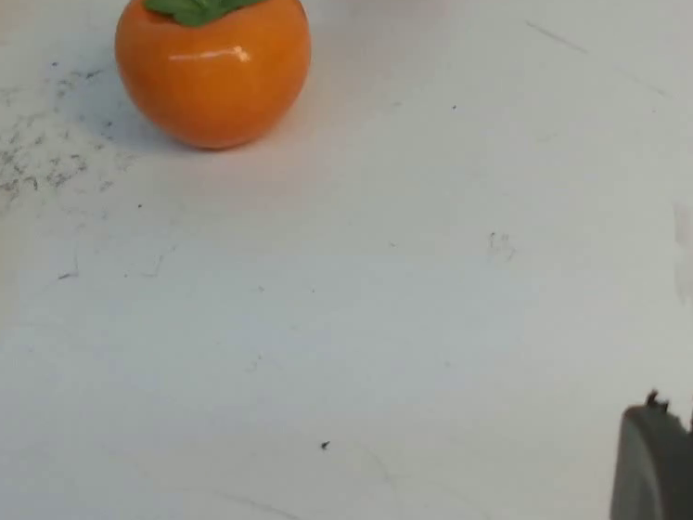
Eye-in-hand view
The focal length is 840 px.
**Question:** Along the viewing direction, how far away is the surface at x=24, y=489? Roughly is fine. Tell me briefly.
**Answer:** The surface at x=24, y=489 sits about 0.25 m away.

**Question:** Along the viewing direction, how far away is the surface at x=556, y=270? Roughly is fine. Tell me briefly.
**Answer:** The surface at x=556, y=270 sits about 0.30 m away.

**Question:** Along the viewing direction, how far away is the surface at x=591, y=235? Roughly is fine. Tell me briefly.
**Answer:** The surface at x=591, y=235 sits about 0.31 m away.

